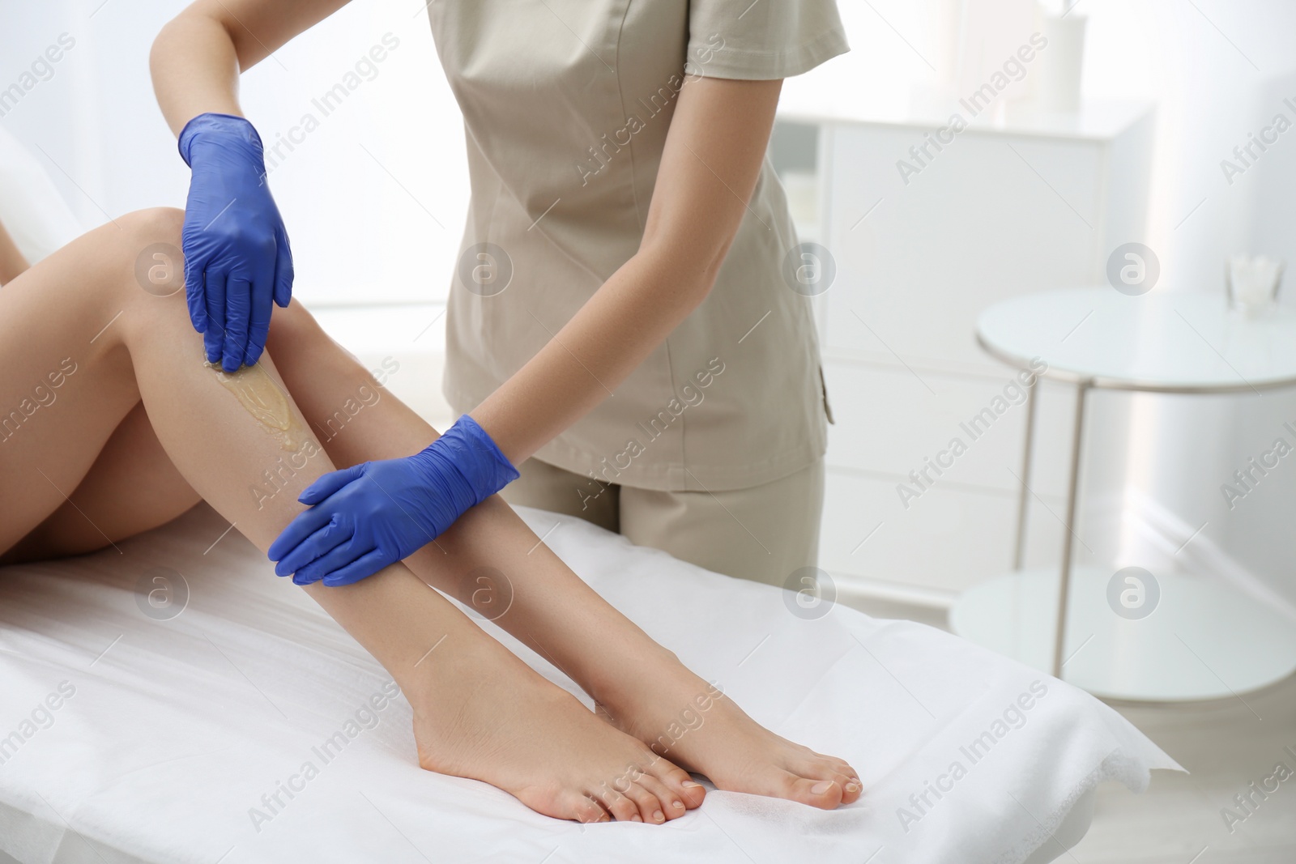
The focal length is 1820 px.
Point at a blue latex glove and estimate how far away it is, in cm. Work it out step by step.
Location: (232, 239)
Edges: (222, 114), (243, 363)
Span in the image = √((243 − 222)² + (363 − 114)²) = 250 px
Physical span ≈ 23.0 cm
Depth = focal length × physical span / span in the image = 1820 × 23.0 / 250 = 167.4 cm
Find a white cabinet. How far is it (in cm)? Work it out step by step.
Location: (931, 317)
Edges: (900, 593), (985, 127)
Span in the image = √((985 − 900)² + (593 − 127)²) = 474 px
Physical span ≈ 75.6 cm
Depth = focal length × physical span / span in the image = 1820 × 75.6 / 474 = 290.3 cm
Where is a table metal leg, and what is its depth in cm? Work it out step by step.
Location: (1069, 529)
Edges: (1056, 676), (1082, 381)
Span in the image = √((1082 − 1056)² + (676 − 381)²) = 296 px
Physical span ≈ 41.5 cm
Depth = focal length × physical span / span in the image = 1820 × 41.5 / 296 = 255.2 cm
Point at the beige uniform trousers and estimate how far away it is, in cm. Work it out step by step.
Location: (697, 518)
Edges: (502, 492), (818, 537)
Span in the image = √((818 − 502)² + (537 − 492)²) = 319 px
Physical span ≈ 33.4 cm
Depth = focal length × physical span / span in the image = 1820 × 33.4 / 319 = 190.6 cm
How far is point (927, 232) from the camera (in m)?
2.856
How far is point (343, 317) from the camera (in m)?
3.469
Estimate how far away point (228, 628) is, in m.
1.751
